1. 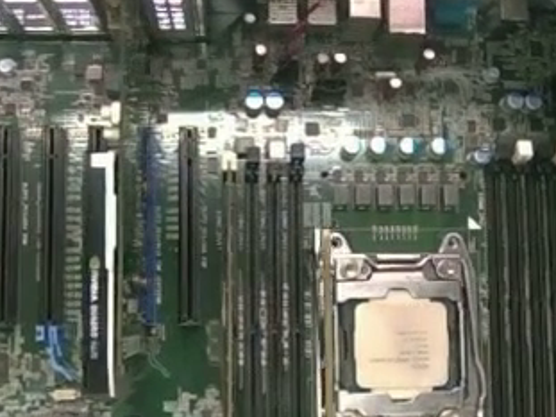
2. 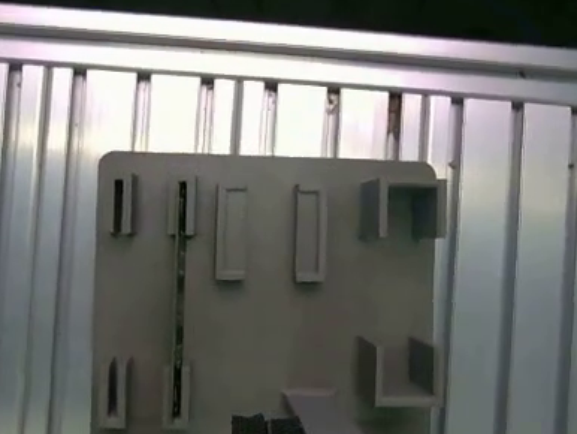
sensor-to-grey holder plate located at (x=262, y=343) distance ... 36 centimetres
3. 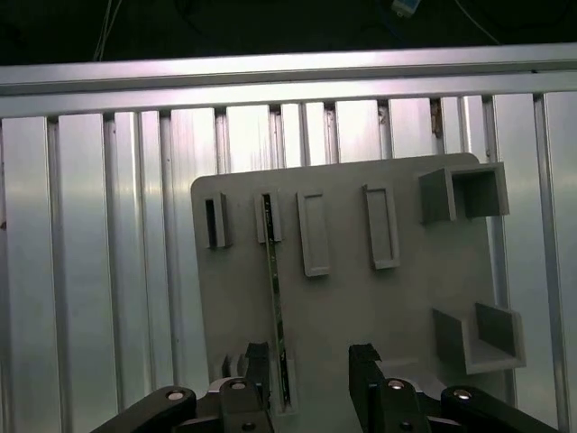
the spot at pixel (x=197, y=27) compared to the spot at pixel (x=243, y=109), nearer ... the spot at pixel (x=243, y=109)
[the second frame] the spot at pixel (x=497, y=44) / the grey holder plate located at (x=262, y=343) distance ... 24 centimetres
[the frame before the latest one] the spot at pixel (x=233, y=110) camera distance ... 37 centimetres
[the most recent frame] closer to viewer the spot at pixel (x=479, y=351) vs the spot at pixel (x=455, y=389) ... the spot at pixel (x=455, y=389)
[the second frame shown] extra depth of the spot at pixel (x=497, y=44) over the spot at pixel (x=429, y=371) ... 5 centimetres
